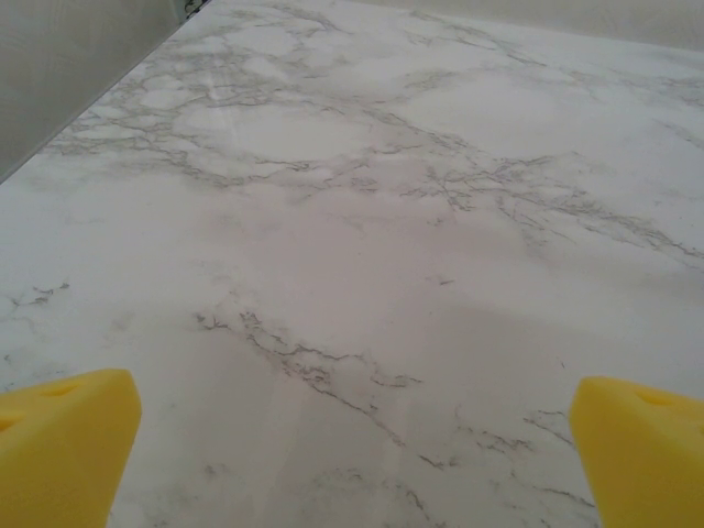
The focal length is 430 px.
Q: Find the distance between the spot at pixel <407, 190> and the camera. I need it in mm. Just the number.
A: 234
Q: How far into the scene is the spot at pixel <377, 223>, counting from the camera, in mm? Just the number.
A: 219
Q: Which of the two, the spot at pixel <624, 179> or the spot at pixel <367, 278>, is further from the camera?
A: spot at pixel <624, 179>
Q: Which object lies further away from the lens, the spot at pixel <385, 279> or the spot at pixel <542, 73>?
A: spot at pixel <542, 73>
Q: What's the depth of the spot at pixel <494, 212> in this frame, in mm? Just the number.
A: 225
